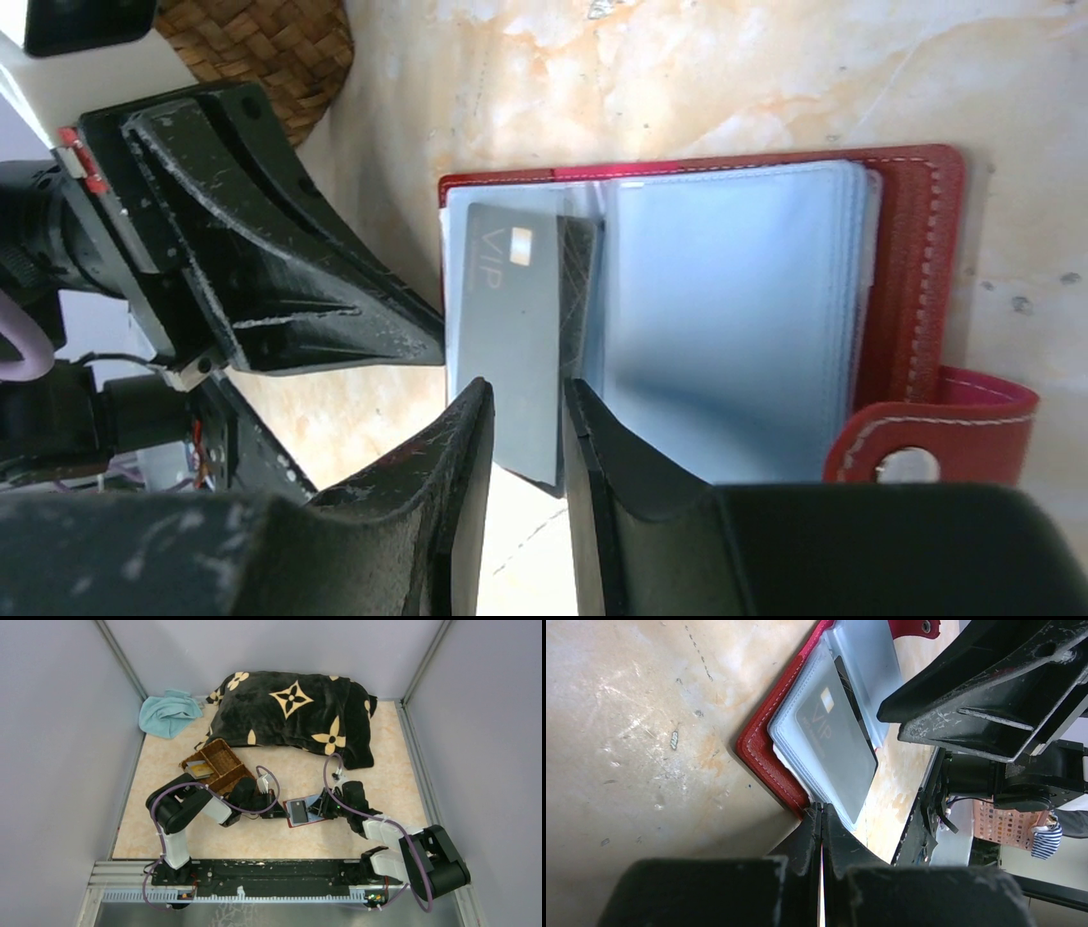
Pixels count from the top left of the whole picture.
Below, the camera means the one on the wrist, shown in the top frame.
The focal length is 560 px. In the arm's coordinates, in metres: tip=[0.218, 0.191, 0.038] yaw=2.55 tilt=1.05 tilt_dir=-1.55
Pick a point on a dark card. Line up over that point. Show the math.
Dark card: pixel (583, 295)
Going straight down, the gripper lands at: (596, 374)
Error right in the picture ≈ 0.004 m
Error up in the picture ≈ 0.024 m
Picture right, in the arm's axes = (cos(yaw), sin(yaw)) = (cos(2.55), sin(2.55)) = (-0.830, 0.558)
Picture up, in the arm's axes = (-sin(yaw), cos(yaw)) = (-0.558, -0.830)
Move = error right × picture right + error up × picture up = 0.004 × (-0.830, 0.558) + 0.024 × (-0.558, -0.830) = (-0.017, -0.018) m
Goal = tip + move = (0.218, 0.191) + (-0.017, -0.018) = (0.201, 0.173) m
Distance to move = √((-0.017)² + (-0.018)²) = 0.025 m
Lined up before moving (within 0.02 m)? 0.025 ≥ 0.02, so no
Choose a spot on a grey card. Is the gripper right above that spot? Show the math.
Grey card: pixel (513, 320)
Going straight down, the gripper lands at: (596, 374)
Error right in the picture ≈ -0.022 m
Error up in the picture ≈ 0.015 m
Picture right, in the arm's axes = (cos(yaw), sin(yaw)) = (cos(2.55), sin(2.55)) = (-0.830, 0.558)
Picture up, in the arm's axes = (-sin(yaw), cos(yaw)) = (-0.558, -0.830)
Move = error right × picture right + error up × picture up = -0.022 × (-0.830, 0.558) + 0.015 × (-0.558, -0.830) = (0.010, -0.025) m
Goal = tip + move = (0.218, 0.191) + (0.010, -0.025) = (0.228, 0.166) m
Distance to move = √(0.010² + (-0.025)²) = 0.027 m
Lined up (within 0.02 m)? 0.027 ≥ 0.02, so no
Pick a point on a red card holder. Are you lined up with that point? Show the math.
Red card holder: pixel (917, 257)
Going straight down, the gripper lands at: (596, 374)
Error right in the picture ≈ 0.083 m
Error up in the picture ≈ 0.034 m
Picture right, in the arm's axes = (cos(yaw), sin(yaw)) = (cos(2.55), sin(2.55)) = (-0.830, 0.558)
Picture up, in the arm's axes = (-sin(yaw), cos(yaw)) = (-0.558, -0.830)
Move = error right × picture right + error up × picture up = 0.083 × (-0.830, 0.558) + 0.034 × (-0.558, -0.830) = (-0.088, 0.018) m
Goal = tip + move = (0.218, 0.191) + (-0.088, 0.018) = (0.130, 0.209) m
Distance to move = √((-0.088)² + 0.018²) = 0.090 m
Lined up (within 0.02 m)? 0.090 ≥ 0.02, so no
